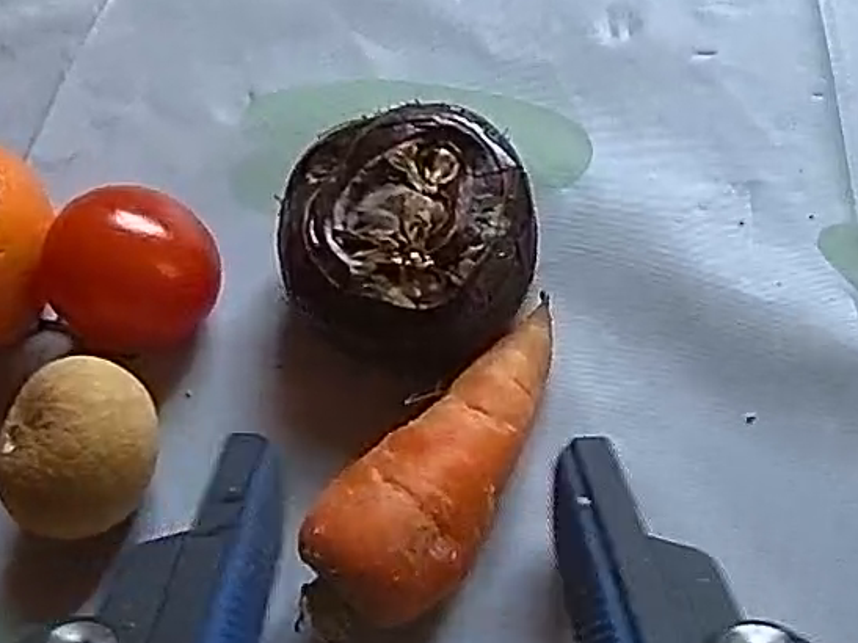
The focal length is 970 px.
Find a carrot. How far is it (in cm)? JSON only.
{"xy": [399, 526], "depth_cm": 11.6}
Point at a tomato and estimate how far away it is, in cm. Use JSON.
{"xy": [127, 272], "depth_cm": 15.0}
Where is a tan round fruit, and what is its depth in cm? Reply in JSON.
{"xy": [76, 455], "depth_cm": 12.9}
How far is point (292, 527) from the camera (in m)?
0.137
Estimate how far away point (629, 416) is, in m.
0.137
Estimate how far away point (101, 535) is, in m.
0.141
